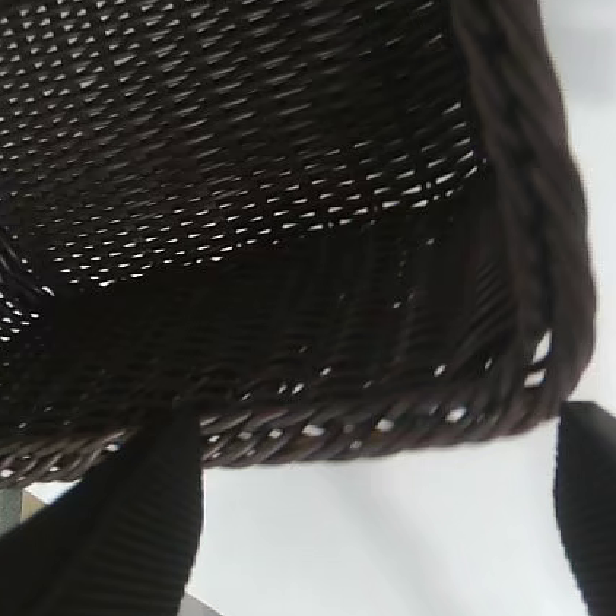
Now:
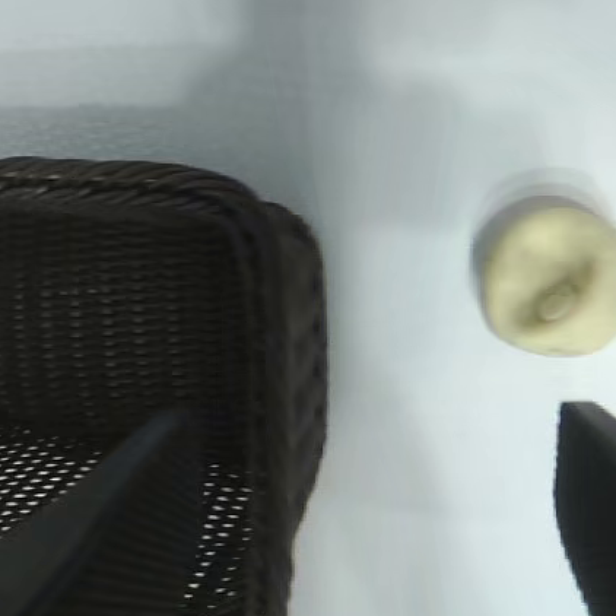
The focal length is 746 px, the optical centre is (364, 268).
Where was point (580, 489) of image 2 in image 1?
on the gripper
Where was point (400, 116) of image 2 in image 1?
out of view
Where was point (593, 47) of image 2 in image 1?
out of view
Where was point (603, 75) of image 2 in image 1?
out of view
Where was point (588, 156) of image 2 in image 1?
out of view
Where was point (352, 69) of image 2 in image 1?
out of view
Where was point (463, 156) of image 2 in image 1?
out of view
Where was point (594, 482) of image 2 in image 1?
on the gripper
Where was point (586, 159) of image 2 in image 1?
out of view
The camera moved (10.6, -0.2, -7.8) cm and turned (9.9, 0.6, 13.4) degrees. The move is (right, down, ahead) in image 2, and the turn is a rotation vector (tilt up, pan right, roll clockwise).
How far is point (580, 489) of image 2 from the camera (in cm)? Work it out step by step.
Match in image 1: it moves with the camera, so can't triangulate
Depth ≈ 11.0 cm
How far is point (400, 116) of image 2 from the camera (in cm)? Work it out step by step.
Match in image 1: out of view, so can't triangulate
Depth ≈ 33.8 cm
